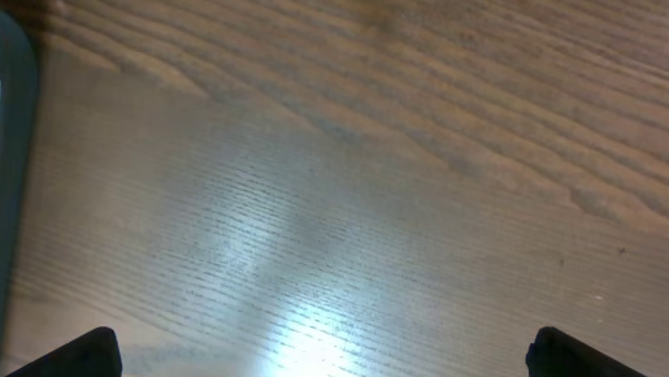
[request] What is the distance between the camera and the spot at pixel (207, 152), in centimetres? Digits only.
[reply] 28.1
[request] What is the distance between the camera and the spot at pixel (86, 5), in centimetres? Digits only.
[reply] 26.3
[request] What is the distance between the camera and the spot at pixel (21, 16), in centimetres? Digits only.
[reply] 26.6
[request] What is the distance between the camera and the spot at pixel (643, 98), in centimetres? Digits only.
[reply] 25.9
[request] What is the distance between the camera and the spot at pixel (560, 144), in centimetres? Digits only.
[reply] 26.8
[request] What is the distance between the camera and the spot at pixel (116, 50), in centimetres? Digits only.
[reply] 26.8
